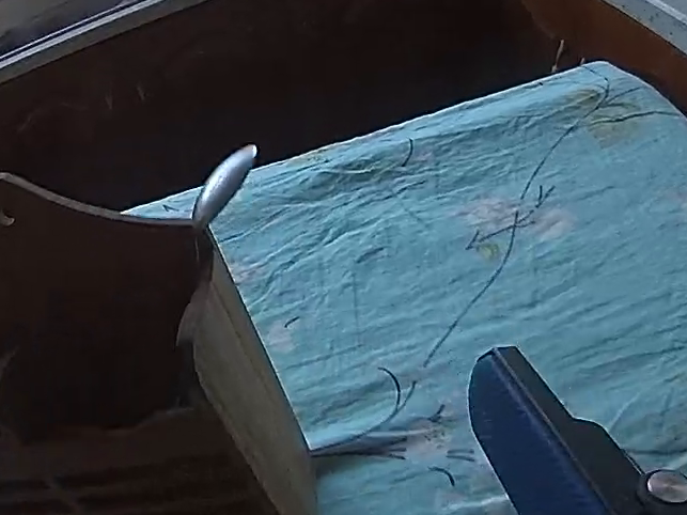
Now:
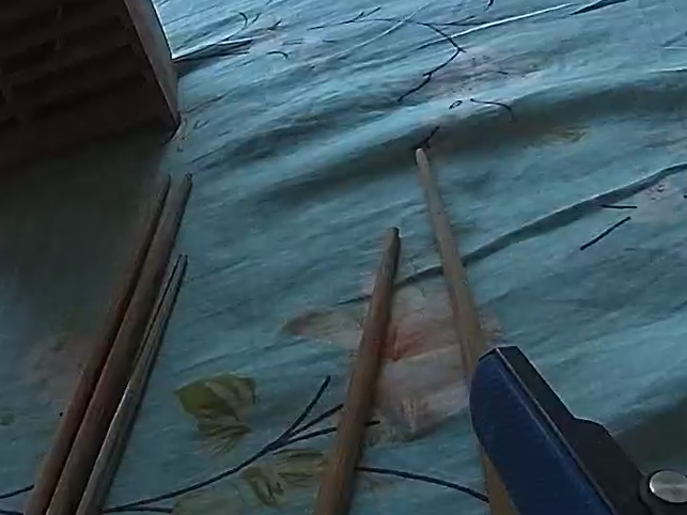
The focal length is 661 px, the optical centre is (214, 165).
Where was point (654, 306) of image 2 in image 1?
out of view
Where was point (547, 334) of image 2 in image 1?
out of view
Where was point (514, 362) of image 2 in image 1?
on the gripper
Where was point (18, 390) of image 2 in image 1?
out of view
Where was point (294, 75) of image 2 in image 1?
out of view
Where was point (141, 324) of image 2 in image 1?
out of view
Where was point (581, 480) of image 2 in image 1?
on the gripper
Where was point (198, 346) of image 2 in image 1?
out of view
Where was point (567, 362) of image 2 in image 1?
out of view
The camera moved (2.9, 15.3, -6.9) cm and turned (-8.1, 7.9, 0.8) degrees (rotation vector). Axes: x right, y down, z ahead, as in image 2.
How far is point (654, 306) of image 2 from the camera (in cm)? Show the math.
Same point in image 1: out of view, so can't triangulate
Depth ≈ 15.9 cm
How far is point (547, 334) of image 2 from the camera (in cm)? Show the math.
Same point in image 1: out of view, so can't triangulate
Depth ≈ 16.8 cm
